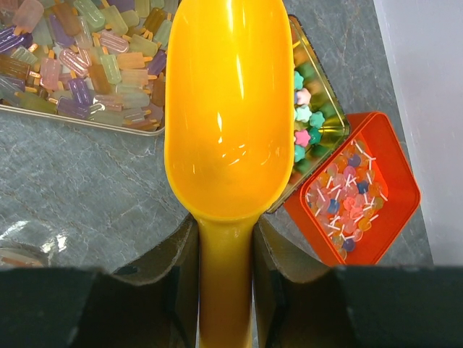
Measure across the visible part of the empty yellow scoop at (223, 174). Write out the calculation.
Actual size ≈ 5.4 cm
Opposite edges: (166, 174), (290, 174)
Apparent size = 290 - 166 = 124 px
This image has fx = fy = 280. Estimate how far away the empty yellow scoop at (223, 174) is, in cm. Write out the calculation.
Distance = focal length × actual size / apparent size = 280 × 5.4 / 124 = 12.2 cm
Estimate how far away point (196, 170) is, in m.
0.13
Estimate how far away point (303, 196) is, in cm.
34.5
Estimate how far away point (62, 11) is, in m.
0.26
